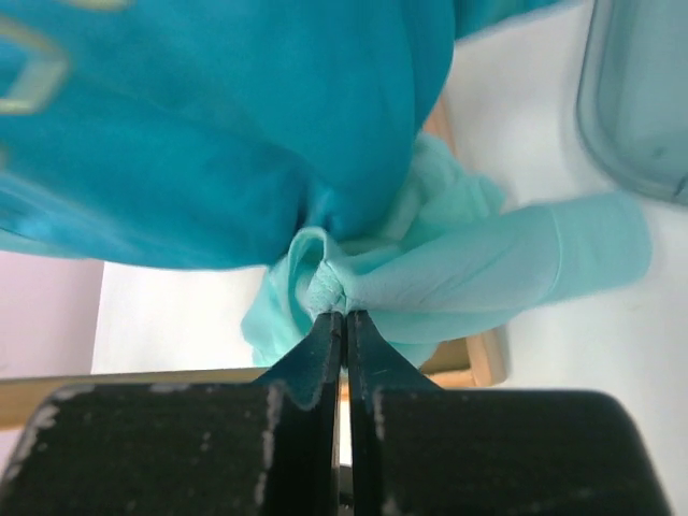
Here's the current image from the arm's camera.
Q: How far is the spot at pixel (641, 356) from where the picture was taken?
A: From the viewpoint of this photo, the spot at pixel (641, 356) is 35 cm away.
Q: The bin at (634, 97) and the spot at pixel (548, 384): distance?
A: Between the bin at (634, 97) and the spot at pixel (548, 384), the distance is 27 cm.
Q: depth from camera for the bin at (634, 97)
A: The z-distance from the camera to the bin at (634, 97) is 36 cm.
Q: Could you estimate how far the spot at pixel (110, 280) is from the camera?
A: The camera is separated from the spot at pixel (110, 280) by 78 cm.
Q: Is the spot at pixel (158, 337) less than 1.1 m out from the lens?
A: yes
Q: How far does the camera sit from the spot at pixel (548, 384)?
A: The depth of the spot at pixel (548, 384) is 38 cm.
